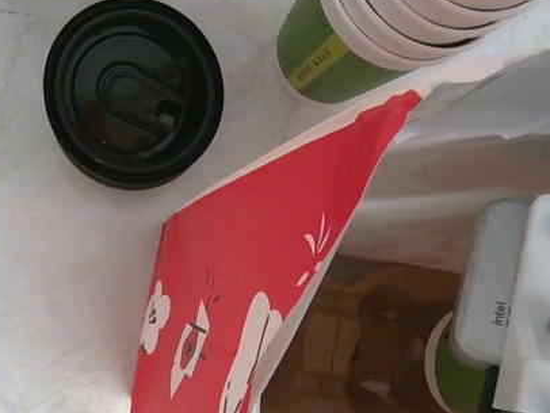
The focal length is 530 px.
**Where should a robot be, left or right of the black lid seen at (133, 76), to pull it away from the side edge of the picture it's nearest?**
right

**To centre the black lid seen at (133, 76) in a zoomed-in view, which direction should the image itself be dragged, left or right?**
right

